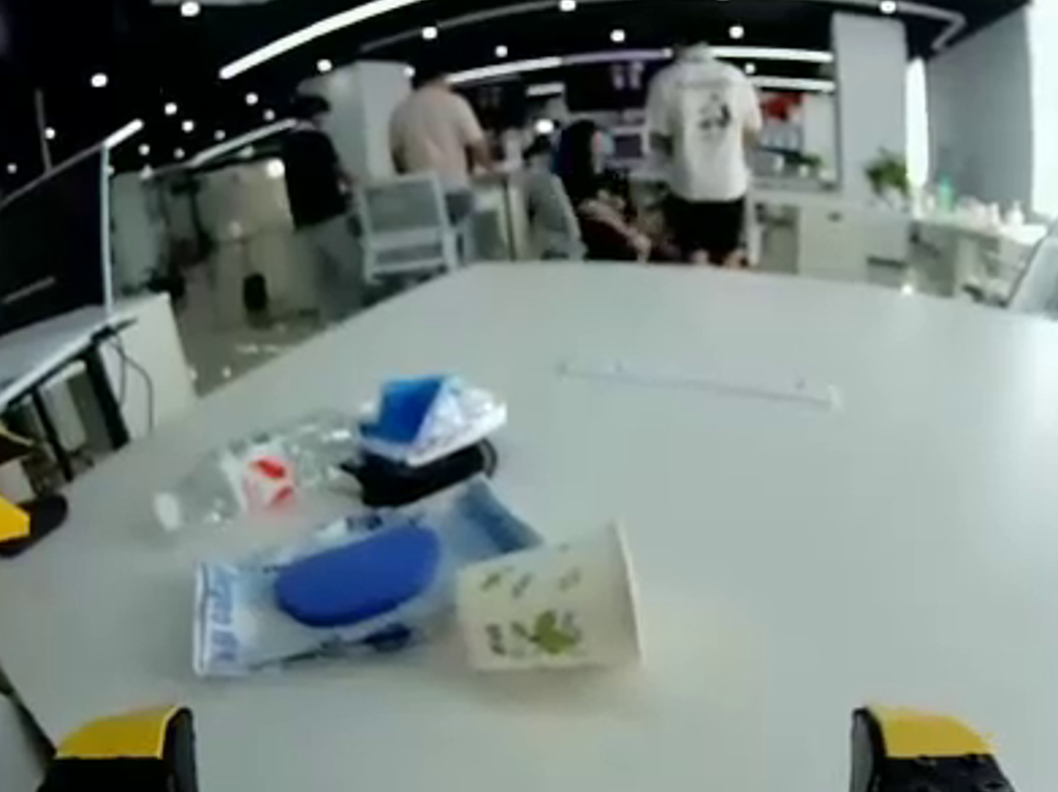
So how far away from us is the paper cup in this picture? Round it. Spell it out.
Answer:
Twenty-five centimetres
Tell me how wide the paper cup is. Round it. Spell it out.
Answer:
Six centimetres
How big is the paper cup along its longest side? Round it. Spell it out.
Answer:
Eight centimetres
